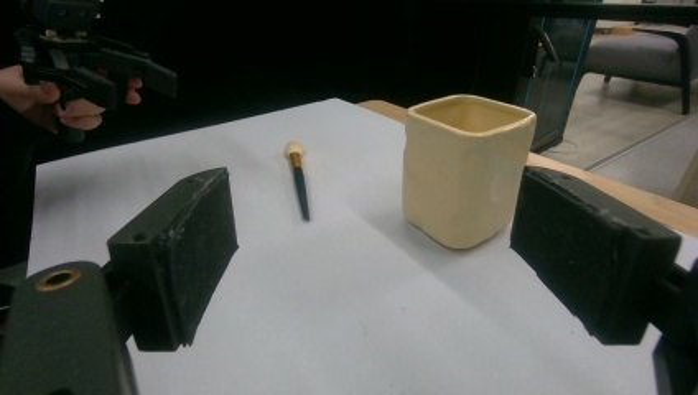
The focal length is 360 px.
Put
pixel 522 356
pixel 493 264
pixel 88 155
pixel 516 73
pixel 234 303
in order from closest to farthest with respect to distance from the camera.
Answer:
pixel 522 356 → pixel 234 303 → pixel 493 264 → pixel 88 155 → pixel 516 73

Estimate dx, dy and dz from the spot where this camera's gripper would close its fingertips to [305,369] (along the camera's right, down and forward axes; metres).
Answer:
(-0.036, 0.100, 0.109)

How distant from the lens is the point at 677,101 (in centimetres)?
277.0

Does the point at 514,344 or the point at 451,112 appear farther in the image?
the point at 451,112

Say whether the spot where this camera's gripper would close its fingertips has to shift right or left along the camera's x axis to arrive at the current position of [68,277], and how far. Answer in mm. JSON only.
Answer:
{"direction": "left", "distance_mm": 60}

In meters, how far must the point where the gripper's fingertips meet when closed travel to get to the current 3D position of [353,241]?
0.22

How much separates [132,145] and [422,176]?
1.537 feet

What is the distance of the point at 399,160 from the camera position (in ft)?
1.56

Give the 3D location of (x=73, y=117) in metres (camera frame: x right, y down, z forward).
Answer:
(-0.292, -0.085, 0.377)

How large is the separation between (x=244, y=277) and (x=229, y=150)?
275 mm

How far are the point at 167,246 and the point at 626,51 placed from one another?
3.46 meters

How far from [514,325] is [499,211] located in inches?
3.75

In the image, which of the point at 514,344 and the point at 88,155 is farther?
the point at 88,155

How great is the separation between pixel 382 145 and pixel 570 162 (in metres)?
1.86

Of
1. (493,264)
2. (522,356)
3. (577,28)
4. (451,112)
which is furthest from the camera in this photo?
(577,28)

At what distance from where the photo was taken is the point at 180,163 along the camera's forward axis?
0.49 meters

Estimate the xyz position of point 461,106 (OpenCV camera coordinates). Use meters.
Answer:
(0.105, -0.085, 0.332)

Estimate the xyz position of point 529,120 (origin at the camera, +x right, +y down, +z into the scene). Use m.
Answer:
(0.137, -0.058, 0.270)

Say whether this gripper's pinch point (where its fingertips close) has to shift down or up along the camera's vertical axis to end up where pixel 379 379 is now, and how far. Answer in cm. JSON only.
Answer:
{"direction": "down", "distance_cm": 10.3}

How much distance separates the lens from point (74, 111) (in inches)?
14.44

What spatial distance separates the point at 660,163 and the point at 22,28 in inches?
97.92

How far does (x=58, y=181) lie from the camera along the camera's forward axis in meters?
0.46

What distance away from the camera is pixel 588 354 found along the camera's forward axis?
221 mm

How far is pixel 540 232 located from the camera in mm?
91

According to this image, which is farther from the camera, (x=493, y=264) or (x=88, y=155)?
(x=88, y=155)

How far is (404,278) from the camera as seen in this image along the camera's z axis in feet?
0.94

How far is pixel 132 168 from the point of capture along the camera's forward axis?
1.569ft
